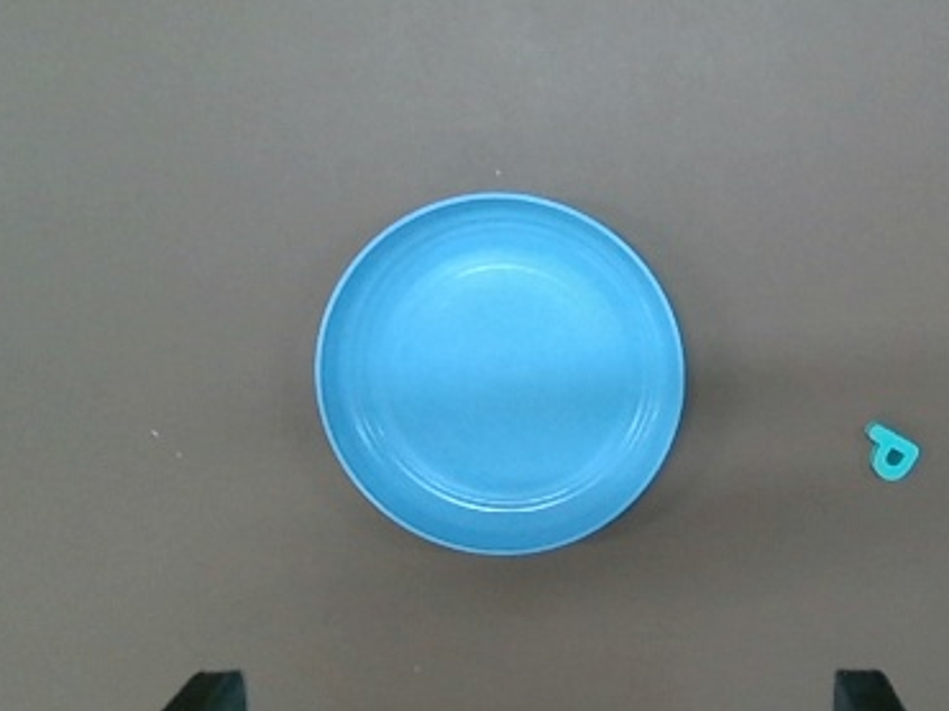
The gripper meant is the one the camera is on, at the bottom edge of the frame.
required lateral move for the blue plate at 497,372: left
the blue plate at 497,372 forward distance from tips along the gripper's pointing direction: 388 millimeters
